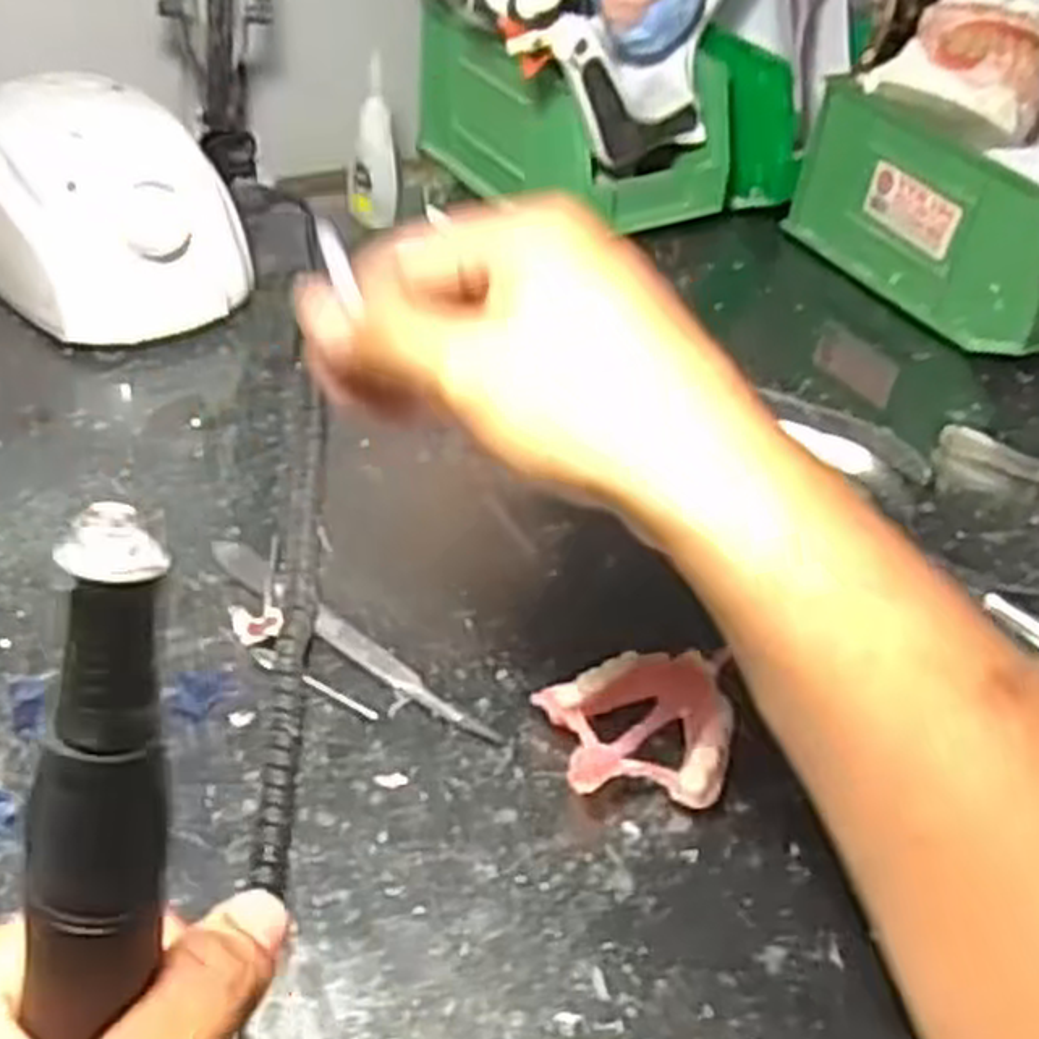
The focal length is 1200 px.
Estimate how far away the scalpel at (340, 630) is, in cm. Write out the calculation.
Opposite edges: (215, 540), (485, 740)
True size ≈ 12.1 cm
Apparent size = √((485 − 215)² + (740 − 540)²) = 336 px
Distance = focal length × true size / apparent size = 1200 × 12.1 / 336 = 43.2 cm
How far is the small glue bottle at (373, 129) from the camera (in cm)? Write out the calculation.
Opposite edges: (374, 50), (374, 230)
True size ≈ 9.6 cm
Apparent size = 230 − 50 = 180 px
Distance = focal length × true size / apparent size = 1200 × 9.6 / 180 = 64.0 cm
